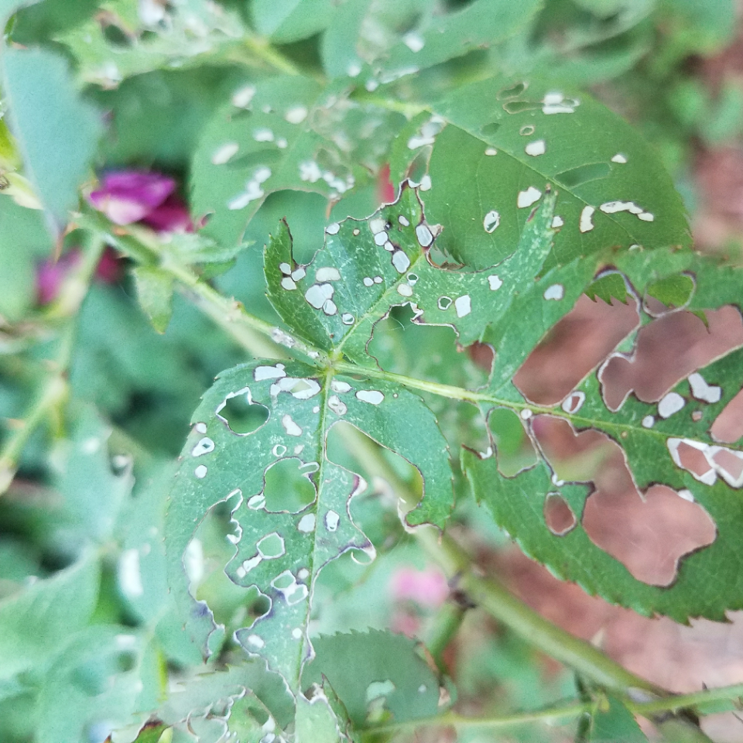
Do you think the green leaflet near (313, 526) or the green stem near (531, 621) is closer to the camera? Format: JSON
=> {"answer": "green leaflet"}
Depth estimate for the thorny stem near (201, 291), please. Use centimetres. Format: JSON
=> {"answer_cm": 10.3}
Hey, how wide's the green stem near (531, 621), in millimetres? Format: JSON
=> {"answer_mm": 3}
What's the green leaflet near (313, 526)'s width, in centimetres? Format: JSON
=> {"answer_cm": 2.8}
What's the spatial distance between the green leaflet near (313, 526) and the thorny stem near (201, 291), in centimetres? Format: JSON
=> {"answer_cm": 3.1}
